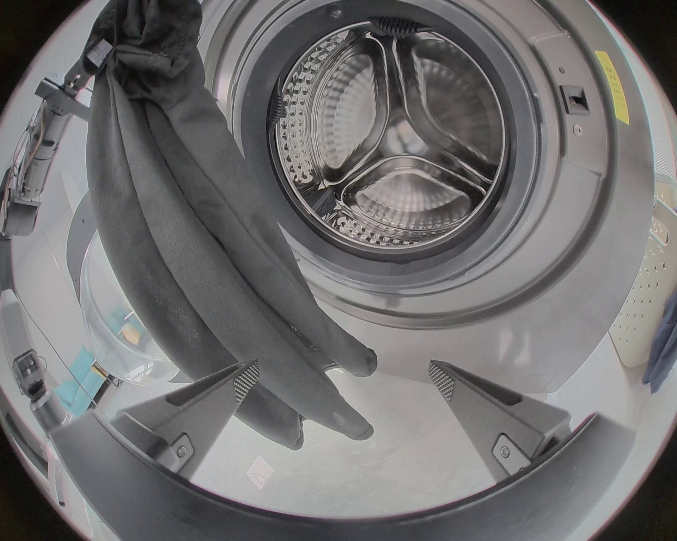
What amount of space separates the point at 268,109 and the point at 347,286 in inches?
10.85

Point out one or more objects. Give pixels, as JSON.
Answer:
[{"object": "grey garment", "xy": [211, 268]}]

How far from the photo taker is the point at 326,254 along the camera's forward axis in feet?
0.91

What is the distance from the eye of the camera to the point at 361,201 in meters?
0.50

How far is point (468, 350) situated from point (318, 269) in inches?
10.18

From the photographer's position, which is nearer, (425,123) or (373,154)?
(425,123)

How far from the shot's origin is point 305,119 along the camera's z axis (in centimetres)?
39.0

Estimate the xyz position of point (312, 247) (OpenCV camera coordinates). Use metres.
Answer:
(-0.040, -0.034, 0.276)

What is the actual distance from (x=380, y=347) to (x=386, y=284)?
177mm

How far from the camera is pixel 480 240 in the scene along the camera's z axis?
0.444 ft

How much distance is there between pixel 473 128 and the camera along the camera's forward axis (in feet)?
0.83

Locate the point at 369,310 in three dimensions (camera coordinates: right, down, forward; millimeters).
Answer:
(47, 64, 280)

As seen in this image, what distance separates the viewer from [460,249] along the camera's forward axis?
6.48 inches

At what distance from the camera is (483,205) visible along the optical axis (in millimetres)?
165

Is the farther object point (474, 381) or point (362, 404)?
point (362, 404)

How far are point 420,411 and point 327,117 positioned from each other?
737 mm

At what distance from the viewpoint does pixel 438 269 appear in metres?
0.18

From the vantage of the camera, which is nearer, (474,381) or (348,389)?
(474,381)
